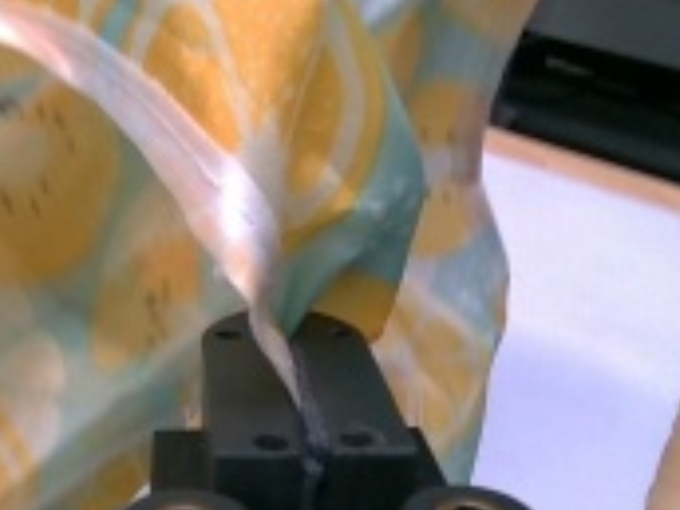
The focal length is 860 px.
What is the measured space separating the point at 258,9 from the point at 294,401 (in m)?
0.048

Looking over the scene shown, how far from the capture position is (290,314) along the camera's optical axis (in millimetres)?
116

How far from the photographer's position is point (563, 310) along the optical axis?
348 millimetres

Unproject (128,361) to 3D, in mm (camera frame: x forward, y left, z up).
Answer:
(156, 40, -20)

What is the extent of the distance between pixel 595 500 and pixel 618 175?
0.232m

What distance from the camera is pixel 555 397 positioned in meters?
0.308

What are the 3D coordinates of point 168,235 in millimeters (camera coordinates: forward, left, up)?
(146, 30, 3)

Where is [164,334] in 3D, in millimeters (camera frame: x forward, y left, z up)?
(155, 33, -15)

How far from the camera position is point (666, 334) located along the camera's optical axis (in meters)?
0.345

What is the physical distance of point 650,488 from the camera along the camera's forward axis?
282mm

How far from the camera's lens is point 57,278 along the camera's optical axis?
0.493 ft

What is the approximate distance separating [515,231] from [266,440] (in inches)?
12.51

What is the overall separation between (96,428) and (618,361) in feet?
0.742

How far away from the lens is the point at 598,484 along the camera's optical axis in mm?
280

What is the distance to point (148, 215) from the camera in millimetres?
143

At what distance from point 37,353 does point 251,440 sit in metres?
0.083

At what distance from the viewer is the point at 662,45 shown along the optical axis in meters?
1.701
